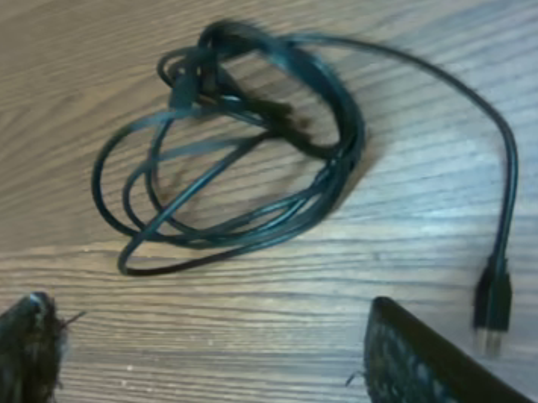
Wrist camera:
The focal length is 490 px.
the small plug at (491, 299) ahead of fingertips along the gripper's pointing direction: 119 mm.
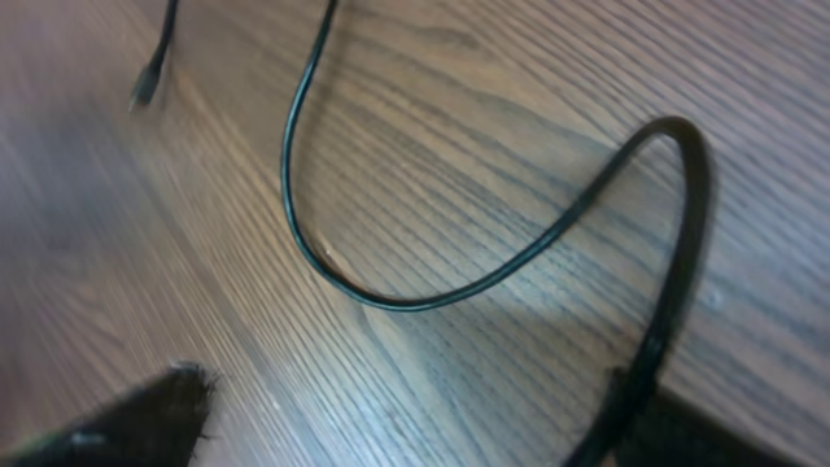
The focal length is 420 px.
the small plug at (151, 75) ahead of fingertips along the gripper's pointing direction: 210 mm.
